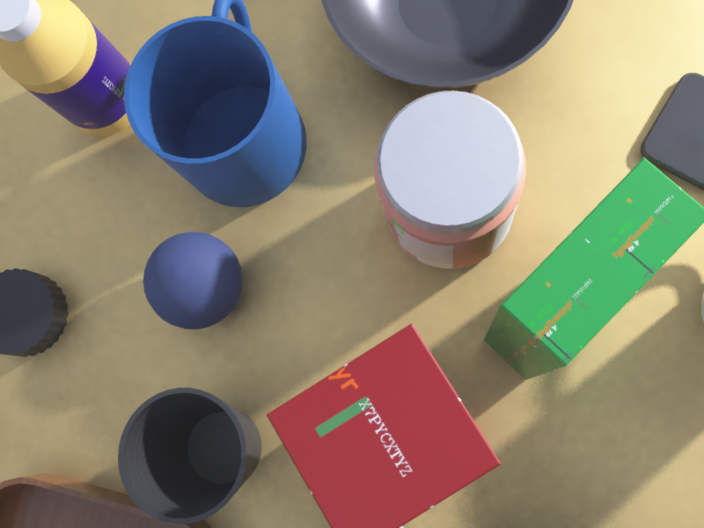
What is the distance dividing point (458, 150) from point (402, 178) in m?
0.03

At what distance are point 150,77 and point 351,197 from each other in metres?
0.15

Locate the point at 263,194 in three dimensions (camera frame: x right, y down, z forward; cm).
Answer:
(-6.0, -4.8, 54.8)

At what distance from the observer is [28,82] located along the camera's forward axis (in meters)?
0.50

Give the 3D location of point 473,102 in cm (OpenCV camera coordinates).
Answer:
(6.6, -8.8, 44.1)

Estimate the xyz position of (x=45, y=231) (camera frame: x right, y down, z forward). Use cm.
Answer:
(-22.2, -2.4, 58.2)

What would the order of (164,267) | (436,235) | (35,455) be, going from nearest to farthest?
(436,235), (164,267), (35,455)

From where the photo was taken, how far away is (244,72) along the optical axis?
1.815ft

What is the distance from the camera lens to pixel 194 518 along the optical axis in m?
0.45

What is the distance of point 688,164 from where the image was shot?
0.53 m

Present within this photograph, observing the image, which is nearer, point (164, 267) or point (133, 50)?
point (164, 267)

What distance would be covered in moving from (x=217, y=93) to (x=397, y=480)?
1.112 ft

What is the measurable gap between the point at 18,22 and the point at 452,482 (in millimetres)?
347

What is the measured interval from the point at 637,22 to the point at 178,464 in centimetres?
43.0

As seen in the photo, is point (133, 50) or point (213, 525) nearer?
point (213, 525)

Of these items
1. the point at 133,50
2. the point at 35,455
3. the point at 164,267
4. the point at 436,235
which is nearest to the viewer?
the point at 436,235

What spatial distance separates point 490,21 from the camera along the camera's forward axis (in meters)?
0.56

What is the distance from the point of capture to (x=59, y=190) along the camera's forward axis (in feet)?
1.92

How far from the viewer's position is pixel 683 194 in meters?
0.34

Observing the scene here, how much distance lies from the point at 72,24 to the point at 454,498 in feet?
1.25

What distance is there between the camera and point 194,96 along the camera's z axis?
56.3 centimetres

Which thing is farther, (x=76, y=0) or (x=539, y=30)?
(x=76, y=0)

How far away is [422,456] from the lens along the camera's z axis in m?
0.35
